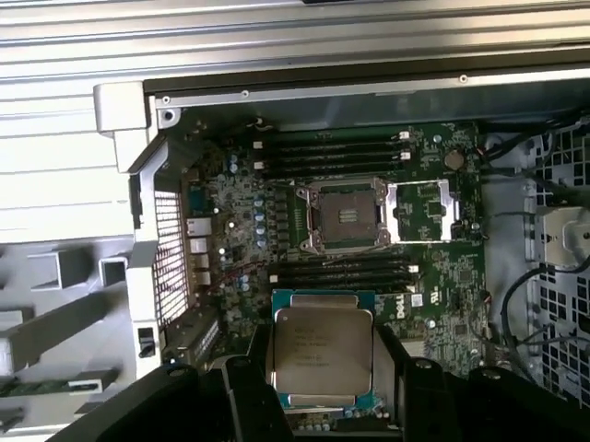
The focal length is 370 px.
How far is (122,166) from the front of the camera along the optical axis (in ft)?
0.773

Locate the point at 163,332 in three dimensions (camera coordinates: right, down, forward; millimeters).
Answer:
(-92, 75, 253)

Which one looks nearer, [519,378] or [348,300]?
[519,378]

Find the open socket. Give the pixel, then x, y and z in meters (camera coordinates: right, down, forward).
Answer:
(345,215), at (0.051, -0.010, 0.379)

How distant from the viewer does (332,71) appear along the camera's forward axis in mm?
228

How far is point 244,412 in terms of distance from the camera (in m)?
0.085

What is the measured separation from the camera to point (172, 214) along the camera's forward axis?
0.327 m

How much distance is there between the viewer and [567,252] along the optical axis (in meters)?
0.301

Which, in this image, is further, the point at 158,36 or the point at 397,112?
the point at 158,36

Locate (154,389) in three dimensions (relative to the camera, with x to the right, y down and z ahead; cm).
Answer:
(-3.7, 4.3, 9.4)

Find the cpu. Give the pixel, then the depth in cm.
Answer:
(322, 354), 15.8 cm

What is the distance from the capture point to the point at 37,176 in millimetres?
400

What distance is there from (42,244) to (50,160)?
0.306 ft

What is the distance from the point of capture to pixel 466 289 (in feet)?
1.265

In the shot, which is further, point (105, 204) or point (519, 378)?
point (105, 204)

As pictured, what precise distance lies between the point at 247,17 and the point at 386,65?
0.759 ft

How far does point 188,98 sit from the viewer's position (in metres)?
0.229

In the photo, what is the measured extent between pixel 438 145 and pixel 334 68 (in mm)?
195

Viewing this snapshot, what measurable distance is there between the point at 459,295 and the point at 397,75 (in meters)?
0.256
